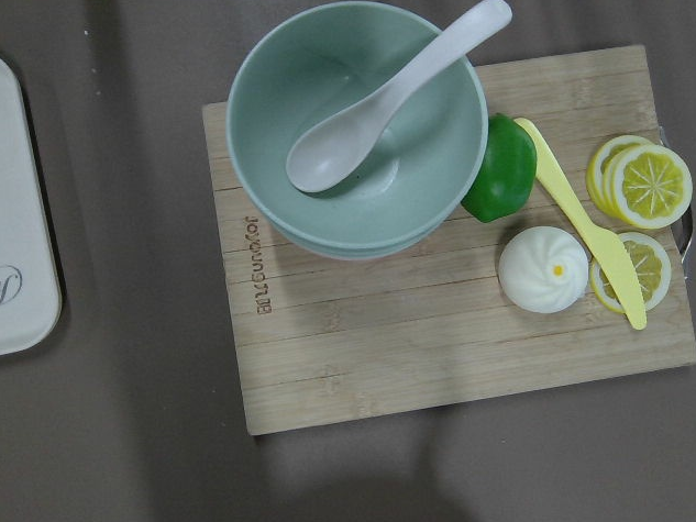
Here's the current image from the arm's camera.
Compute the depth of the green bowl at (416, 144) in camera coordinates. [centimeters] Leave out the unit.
30.8

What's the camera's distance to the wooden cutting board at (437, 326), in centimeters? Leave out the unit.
36.1

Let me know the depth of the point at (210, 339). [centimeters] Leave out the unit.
36.9

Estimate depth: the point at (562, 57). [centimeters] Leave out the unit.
37.2

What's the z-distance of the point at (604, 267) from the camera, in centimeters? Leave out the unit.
36.1

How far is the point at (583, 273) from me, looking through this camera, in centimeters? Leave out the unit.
33.5

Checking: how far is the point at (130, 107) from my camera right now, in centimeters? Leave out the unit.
37.6

